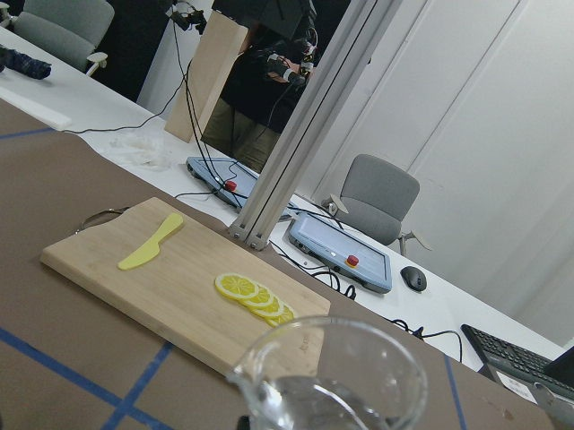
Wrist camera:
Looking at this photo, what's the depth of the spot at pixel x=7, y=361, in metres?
0.341 m
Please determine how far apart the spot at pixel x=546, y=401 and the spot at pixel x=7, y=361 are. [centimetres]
95.5 cm
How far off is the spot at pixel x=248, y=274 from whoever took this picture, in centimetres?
60.1 cm
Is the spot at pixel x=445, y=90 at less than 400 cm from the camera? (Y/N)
Y
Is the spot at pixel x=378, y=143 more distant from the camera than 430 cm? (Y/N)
N
